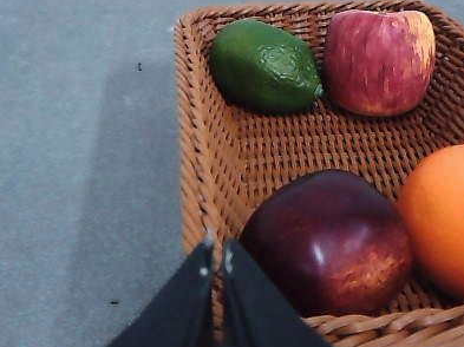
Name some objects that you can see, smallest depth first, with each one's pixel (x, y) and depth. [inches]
red apple: [329, 241]; 7.7 in
red apple: [376, 63]; 13.0 in
green avocado: [257, 66]; 13.7 in

